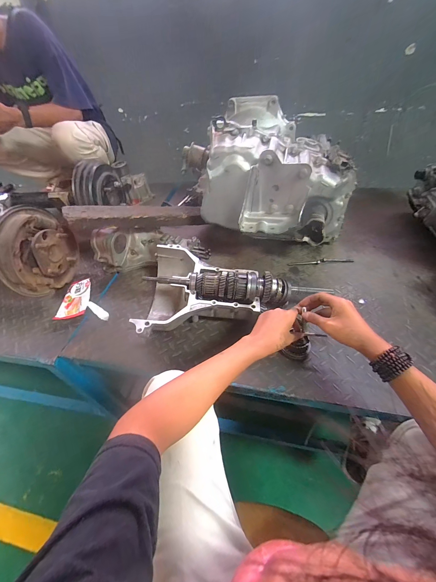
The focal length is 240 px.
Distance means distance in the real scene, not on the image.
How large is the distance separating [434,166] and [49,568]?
1.172 meters

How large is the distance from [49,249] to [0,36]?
79.4 cm

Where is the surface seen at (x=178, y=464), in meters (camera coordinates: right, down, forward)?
(-0.066, 0.287, 0.401)

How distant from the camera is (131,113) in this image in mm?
2119

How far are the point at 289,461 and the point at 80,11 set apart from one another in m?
2.989

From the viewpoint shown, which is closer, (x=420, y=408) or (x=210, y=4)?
(x=420, y=408)

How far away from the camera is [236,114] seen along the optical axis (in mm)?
742

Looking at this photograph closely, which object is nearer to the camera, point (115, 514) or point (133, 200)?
point (115, 514)

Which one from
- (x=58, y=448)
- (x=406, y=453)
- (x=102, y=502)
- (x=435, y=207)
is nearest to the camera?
(x=102, y=502)

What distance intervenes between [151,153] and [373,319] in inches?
94.07

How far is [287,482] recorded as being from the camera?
3.068ft

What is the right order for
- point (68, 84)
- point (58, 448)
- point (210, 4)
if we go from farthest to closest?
point (210, 4), point (58, 448), point (68, 84)

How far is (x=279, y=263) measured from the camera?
2.766ft

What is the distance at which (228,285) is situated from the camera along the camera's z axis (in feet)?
1.938

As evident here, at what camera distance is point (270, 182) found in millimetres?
647

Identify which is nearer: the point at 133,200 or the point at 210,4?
the point at 133,200

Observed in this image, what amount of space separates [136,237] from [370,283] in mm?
762

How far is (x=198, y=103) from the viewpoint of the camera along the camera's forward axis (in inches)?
76.88

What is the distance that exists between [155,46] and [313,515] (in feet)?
9.374

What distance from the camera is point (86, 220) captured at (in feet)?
2.155

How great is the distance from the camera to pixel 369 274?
75.0 centimetres

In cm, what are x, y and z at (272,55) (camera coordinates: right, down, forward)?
(36.5, -156.0, 160.9)

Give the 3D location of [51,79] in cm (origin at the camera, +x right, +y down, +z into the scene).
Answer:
(-63.5, -80.3, 92.3)
